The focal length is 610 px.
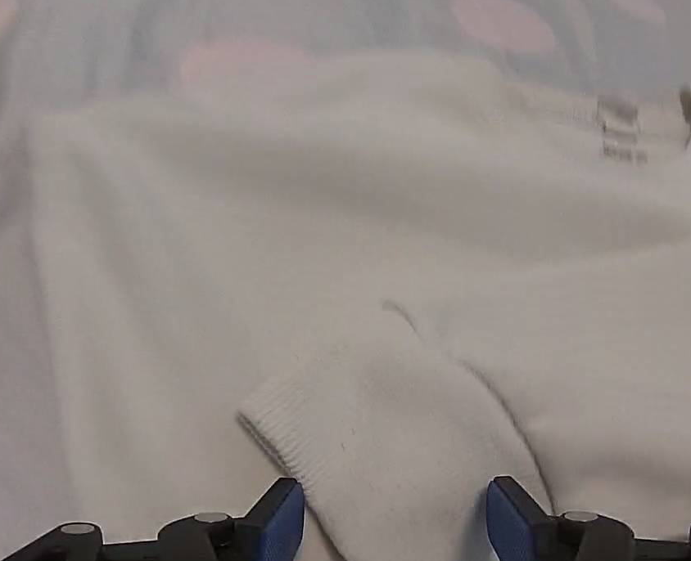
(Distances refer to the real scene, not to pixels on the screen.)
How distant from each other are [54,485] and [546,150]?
0.266 metres

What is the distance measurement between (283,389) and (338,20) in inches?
9.07

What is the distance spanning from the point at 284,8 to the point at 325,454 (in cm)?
25.6

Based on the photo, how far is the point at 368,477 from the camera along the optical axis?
0.170 metres

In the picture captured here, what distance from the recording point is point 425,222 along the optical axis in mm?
241

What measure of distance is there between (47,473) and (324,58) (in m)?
0.232

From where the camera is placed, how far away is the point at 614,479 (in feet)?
0.601

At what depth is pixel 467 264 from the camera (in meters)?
0.237

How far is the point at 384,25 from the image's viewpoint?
33.1cm

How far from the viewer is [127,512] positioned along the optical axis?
16.0 cm

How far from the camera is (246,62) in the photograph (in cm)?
28.8

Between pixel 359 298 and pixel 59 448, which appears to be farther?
pixel 359 298

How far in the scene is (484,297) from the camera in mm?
217

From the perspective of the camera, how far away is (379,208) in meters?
0.239

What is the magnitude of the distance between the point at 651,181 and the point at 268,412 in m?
0.250

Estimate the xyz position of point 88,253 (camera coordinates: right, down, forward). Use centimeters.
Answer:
(-9.2, -1.1, 20.7)

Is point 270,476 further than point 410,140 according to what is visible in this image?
No

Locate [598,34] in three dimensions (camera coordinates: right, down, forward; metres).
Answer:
(0.178, -0.184, 0.394)

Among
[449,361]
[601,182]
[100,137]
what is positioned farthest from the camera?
[601,182]

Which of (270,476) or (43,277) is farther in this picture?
(43,277)

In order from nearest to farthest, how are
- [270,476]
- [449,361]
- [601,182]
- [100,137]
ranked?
[270,476]
[449,361]
[100,137]
[601,182]

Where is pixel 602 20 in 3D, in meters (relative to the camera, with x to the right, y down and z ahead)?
(0.189, -0.204, 0.410)

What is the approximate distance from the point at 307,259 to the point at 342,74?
0.120m
